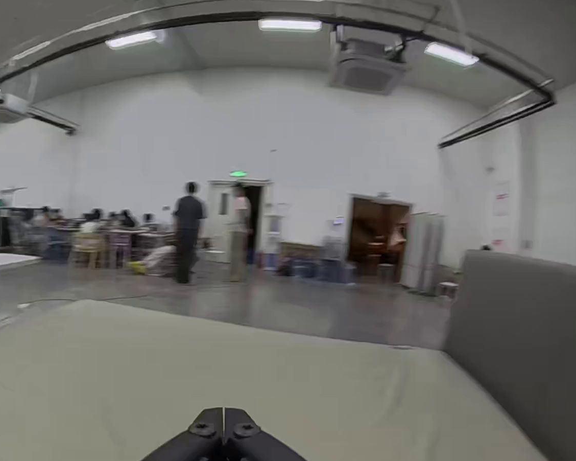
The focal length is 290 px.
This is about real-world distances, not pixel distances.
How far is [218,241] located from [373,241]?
4.022 meters

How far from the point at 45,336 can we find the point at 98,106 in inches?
348.32

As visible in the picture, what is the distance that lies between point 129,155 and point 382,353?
7957mm

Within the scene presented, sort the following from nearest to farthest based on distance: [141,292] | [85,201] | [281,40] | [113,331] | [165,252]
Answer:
[113,331] < [141,292] < [165,252] < [281,40] < [85,201]

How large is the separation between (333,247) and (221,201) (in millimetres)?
2910

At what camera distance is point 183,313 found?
2.934 meters

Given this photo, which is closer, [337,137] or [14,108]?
[14,108]

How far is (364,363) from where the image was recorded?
1.046 metres

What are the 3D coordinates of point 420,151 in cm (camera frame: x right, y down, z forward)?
(348.7, -212.7, 708.9)

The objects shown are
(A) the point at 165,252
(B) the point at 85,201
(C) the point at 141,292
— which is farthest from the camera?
(B) the point at 85,201

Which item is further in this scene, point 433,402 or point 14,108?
point 14,108

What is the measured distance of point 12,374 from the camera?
487 mm

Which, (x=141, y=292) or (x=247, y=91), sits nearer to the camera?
(x=141, y=292)

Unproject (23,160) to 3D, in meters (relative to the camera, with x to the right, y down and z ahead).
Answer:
(-8.662, -2.954, 6.926)

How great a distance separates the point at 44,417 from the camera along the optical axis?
38.9cm

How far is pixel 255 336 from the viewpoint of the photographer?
1.210 m

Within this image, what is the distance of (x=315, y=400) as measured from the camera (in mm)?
734

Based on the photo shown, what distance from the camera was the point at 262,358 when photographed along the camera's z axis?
3.208ft

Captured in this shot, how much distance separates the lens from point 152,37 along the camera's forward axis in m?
4.991

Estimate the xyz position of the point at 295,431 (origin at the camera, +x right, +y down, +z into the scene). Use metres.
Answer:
(0.041, 0.469, 0.579)

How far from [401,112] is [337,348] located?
746.9cm

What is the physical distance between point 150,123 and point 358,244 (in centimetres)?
641.2

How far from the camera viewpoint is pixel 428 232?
241.08 inches
